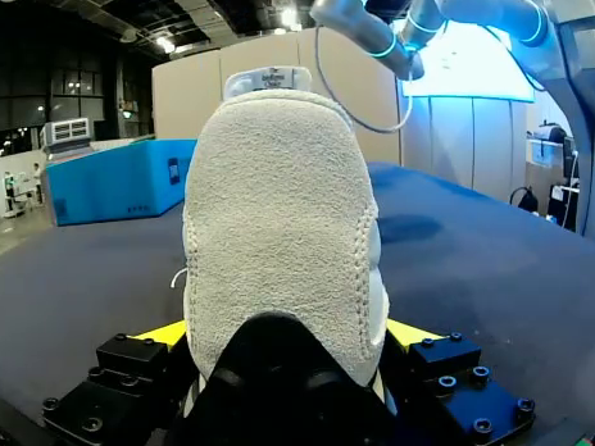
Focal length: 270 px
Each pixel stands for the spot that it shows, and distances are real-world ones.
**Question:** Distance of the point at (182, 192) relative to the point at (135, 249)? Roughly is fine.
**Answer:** Roughly 30 cm

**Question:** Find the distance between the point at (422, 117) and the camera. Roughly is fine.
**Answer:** Roughly 201 cm

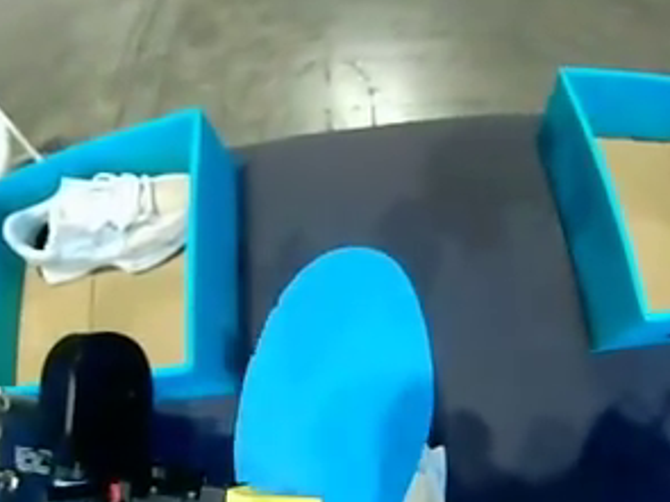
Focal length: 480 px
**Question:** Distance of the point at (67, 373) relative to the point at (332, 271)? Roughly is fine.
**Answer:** Roughly 14 cm

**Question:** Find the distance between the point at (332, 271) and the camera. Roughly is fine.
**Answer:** Roughly 24 cm

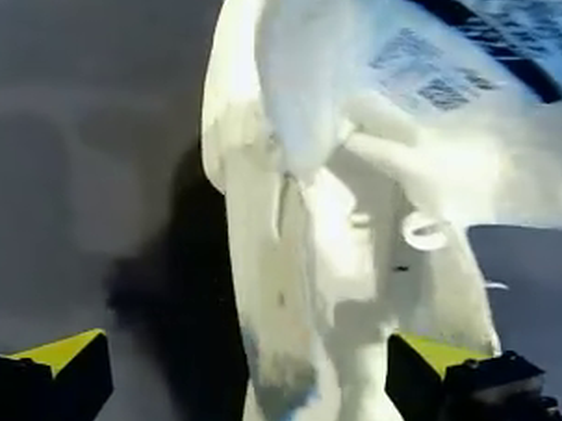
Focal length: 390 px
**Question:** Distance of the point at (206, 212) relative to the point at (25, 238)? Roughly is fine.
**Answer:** Roughly 11 cm

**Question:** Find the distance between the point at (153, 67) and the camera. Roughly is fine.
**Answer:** Roughly 20 cm

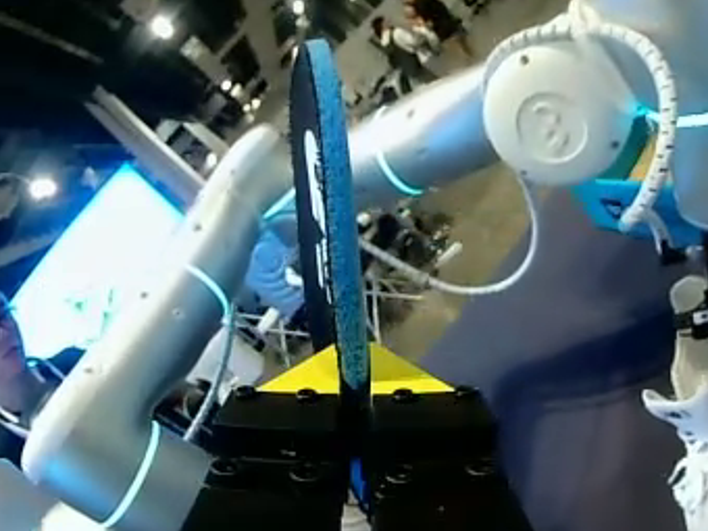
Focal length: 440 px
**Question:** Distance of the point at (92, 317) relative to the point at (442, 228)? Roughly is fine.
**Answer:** Roughly 265 cm

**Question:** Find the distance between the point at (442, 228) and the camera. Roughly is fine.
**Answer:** Roughly 348 cm

